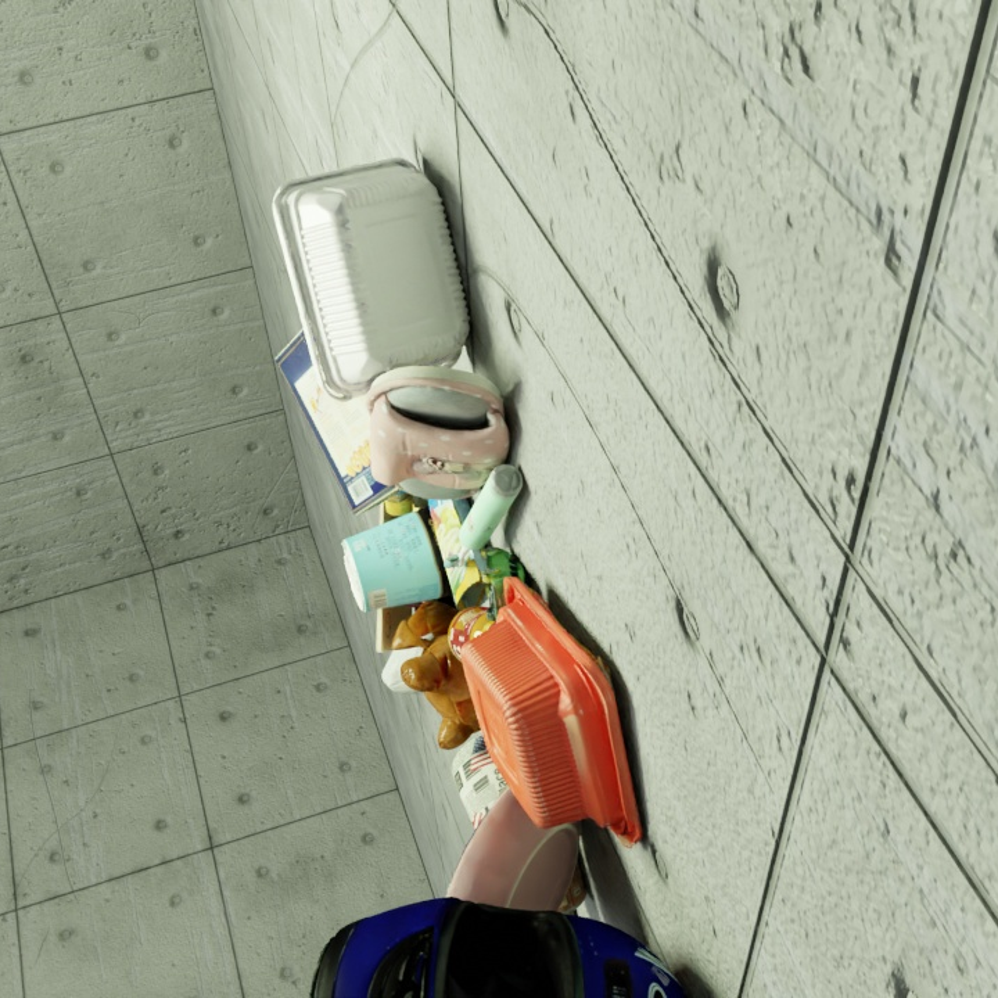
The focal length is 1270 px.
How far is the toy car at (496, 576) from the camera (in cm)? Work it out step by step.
Endpoints: (492, 546), (494, 621)
Real span ≈ 6.2 cm
Span in pixels = sqrt((494 - 492)^2 + (621 - 546)^2) = 75 px
Depth = focal length * real span / span in pixels = 1270 * 6.2 / 75 = 105.0 cm
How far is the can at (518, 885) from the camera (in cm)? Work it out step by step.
Endpoints: (564, 826), (564, 913)
Real span ≈ 8.0 cm
Span in pixels = 913 - 826 = 87 px
Depth = focal length * real span / span in pixels = 1270 * 8.0 / 87 = 116.8 cm
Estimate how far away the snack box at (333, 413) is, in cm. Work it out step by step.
Endpoints: (296, 335), (381, 501)
Real span ≈ 17.9 cm
Span in pixels = sqrt((381 - 296)^2 + (501 - 335)^2) = 186 px
Depth = focal length * real span / span in pixels = 1270 * 17.9 / 186 = 122.2 cm
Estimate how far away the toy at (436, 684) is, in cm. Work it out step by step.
Endpoints: (423, 602), (450, 749)
Real span ≈ 15.9 cm
Span in pixels = sqrt((450 - 423)^2 + (749 - 602)^2) = 149 px
Depth = focal length * real span / span in pixels = 1270 * 15.9 / 149 = 135.5 cm
